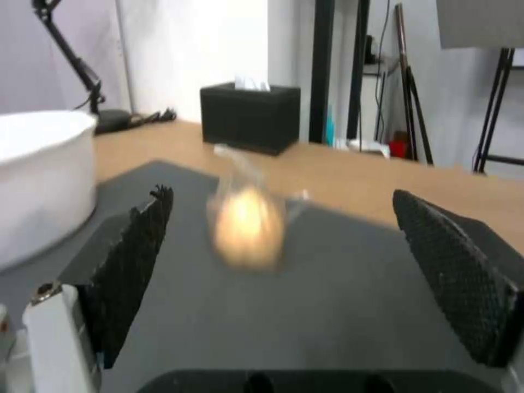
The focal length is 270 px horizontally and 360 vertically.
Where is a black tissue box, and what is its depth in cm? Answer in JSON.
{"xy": [254, 120], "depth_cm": 56.2}
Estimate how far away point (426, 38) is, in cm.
231.9
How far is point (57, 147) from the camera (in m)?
0.282
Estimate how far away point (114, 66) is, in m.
0.878
